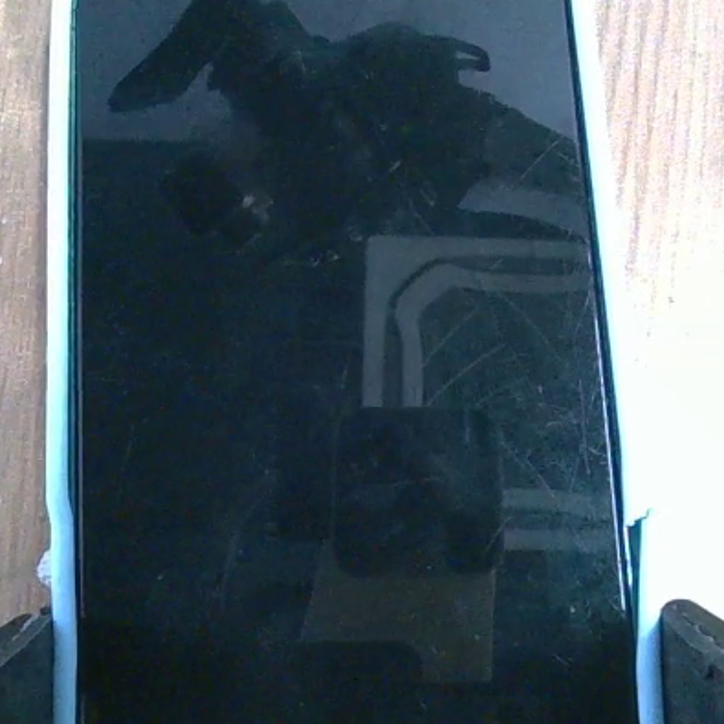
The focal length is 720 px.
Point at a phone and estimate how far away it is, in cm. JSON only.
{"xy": [343, 569], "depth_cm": 9.0}
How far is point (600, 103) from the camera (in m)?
0.101
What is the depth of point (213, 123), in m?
0.099
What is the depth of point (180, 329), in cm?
9.5
